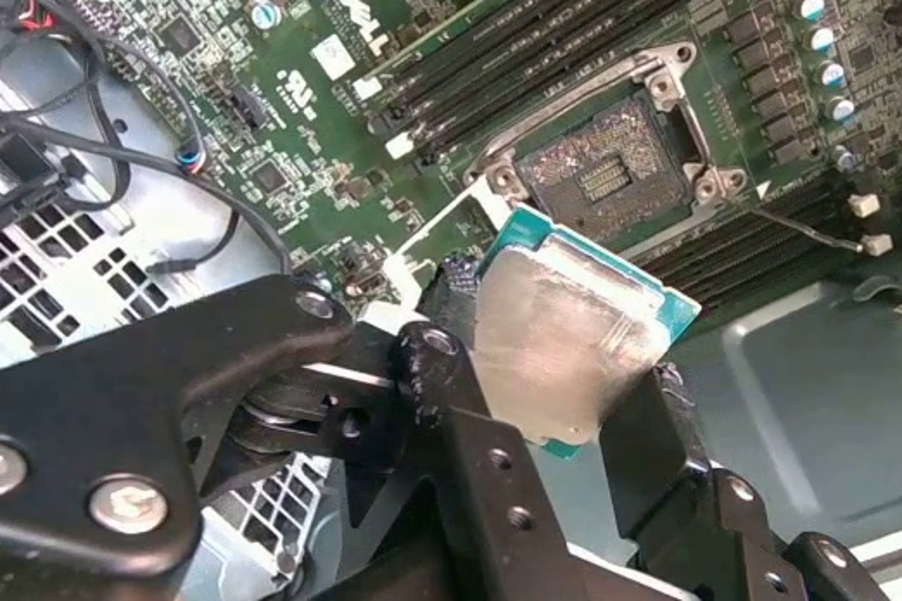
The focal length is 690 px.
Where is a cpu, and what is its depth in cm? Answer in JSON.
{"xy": [565, 334], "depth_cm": 14.4}
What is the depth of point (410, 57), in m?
0.245
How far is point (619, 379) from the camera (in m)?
0.150
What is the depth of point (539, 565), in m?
0.073
